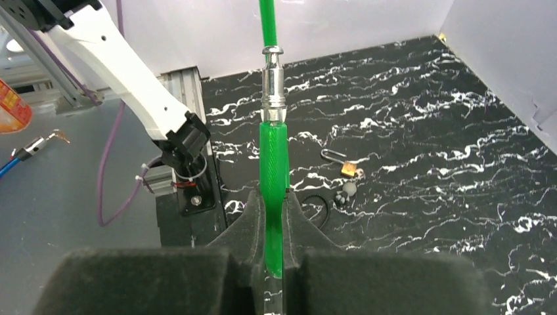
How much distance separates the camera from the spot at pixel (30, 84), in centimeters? 74 cm
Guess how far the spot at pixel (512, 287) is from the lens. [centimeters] 46 cm
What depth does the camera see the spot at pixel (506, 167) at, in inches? 23 in
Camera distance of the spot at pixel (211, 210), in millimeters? 542 mm
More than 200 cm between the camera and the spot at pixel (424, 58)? no
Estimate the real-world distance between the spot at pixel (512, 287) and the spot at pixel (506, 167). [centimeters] 25 cm
